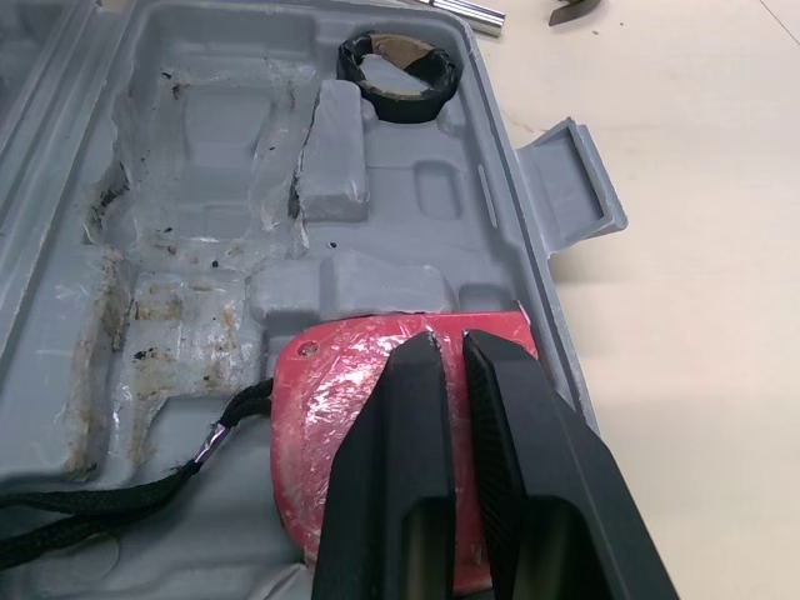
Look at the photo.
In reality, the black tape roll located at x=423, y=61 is 1.7 inches wide.
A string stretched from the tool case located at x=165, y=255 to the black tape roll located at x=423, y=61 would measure 4.9 inches.
